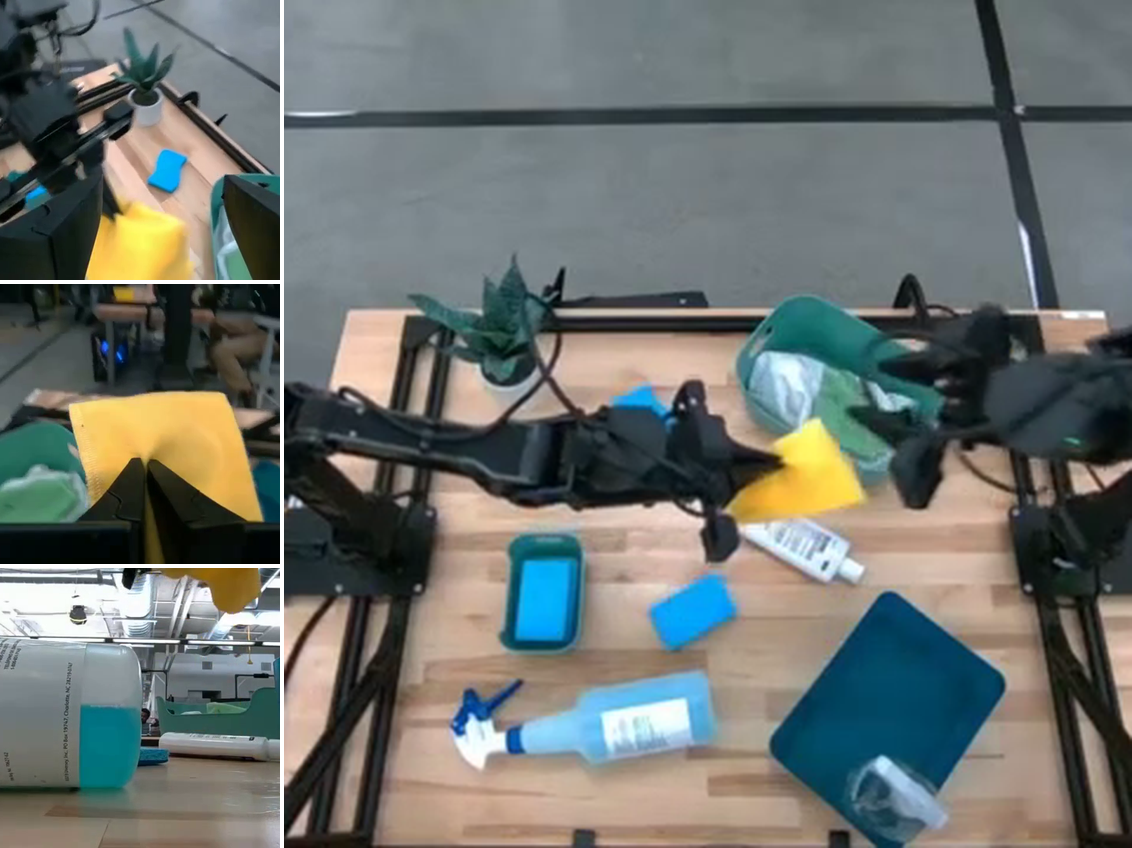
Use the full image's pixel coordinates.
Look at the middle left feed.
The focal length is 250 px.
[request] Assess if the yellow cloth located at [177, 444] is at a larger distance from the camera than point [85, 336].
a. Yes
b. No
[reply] b
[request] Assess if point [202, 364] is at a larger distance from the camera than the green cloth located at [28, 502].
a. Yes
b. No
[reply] a
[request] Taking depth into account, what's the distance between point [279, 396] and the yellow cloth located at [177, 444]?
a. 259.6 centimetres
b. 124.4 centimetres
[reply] a
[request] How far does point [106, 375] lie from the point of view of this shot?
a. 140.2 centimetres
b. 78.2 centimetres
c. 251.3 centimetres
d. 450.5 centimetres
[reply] c
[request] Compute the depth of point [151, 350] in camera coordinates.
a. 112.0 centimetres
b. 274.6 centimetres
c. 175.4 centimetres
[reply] b
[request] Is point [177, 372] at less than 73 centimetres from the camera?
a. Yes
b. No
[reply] a
